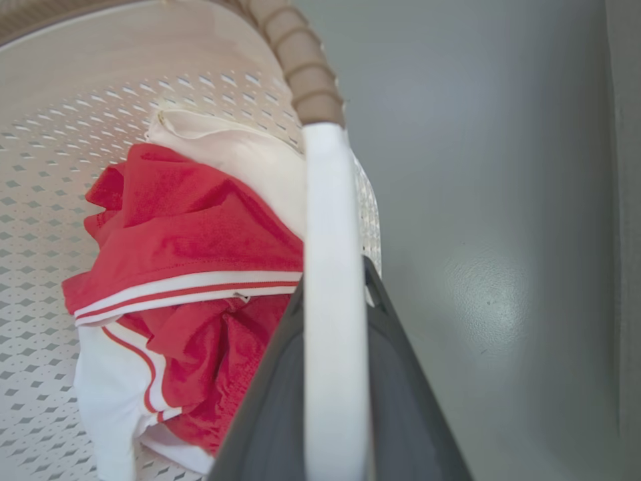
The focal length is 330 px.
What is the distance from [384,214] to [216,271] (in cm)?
11.3

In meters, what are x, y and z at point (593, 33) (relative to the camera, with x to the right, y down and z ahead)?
(0.163, -0.124, 0.185)

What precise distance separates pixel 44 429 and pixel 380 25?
35.1 cm

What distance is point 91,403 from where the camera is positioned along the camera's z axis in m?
0.19

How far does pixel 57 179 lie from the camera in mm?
233

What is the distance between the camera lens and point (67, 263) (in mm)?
245

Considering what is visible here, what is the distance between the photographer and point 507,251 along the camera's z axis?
0.19m

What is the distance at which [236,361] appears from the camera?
7.05 inches

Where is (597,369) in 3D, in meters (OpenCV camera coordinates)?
(0.151, 0.070, 0.171)

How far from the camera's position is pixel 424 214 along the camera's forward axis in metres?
0.21

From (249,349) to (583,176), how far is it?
212 millimetres

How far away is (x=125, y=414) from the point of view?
0.18 meters

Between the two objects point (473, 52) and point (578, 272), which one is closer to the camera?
point (578, 272)

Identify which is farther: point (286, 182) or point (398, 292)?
point (398, 292)

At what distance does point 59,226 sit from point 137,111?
0.12 meters

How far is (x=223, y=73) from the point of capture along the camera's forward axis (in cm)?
15.4

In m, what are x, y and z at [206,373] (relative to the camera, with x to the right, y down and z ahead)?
(-0.061, 0.072, 0.178)

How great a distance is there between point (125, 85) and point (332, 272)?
0.18 metres

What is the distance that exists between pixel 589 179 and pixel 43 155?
341mm

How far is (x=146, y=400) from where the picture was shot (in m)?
0.18

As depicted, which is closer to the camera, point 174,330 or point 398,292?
point 174,330
